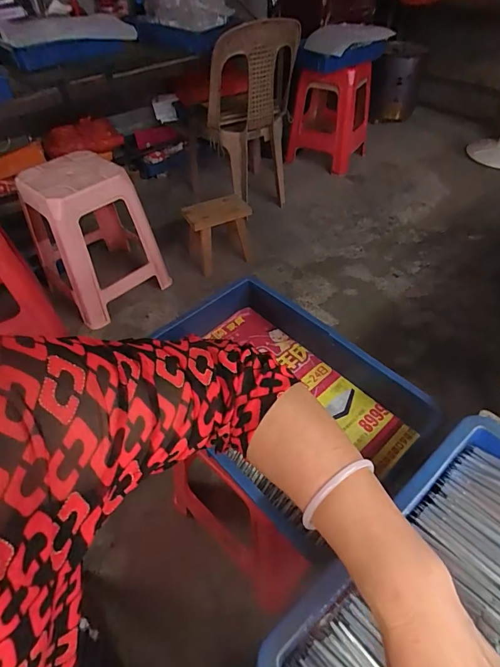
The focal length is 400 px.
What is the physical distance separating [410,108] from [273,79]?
1.090m

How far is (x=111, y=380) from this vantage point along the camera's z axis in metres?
0.239

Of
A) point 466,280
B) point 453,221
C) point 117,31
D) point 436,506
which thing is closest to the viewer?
point 436,506

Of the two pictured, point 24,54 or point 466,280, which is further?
point 466,280

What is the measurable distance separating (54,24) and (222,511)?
1.490m

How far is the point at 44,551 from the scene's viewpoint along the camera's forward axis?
20.5 centimetres

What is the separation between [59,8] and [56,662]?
5.437ft

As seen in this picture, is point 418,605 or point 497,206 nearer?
point 418,605

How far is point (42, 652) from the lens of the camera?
21.0 centimetres

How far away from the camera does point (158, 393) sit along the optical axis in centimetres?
26.3

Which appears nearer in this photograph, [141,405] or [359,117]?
[141,405]

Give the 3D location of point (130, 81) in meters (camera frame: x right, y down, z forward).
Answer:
(-0.399, -0.844, 1.347)

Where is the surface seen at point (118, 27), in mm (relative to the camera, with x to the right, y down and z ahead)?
(-434, -1005, 1324)

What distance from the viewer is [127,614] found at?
34.11 inches

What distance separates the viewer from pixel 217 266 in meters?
1.621

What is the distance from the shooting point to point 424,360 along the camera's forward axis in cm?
132.6

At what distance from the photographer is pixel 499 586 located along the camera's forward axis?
0.994ft

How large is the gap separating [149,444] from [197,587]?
31.30 inches

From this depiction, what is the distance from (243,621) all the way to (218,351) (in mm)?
785

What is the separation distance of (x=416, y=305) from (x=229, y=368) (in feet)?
4.247

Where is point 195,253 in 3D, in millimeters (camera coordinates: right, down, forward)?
(-217, -320, 1614)

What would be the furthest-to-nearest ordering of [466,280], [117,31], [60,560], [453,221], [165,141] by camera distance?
1. [165,141]
2. [453,221]
3. [466,280]
4. [117,31]
5. [60,560]

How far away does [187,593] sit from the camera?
2.880 feet
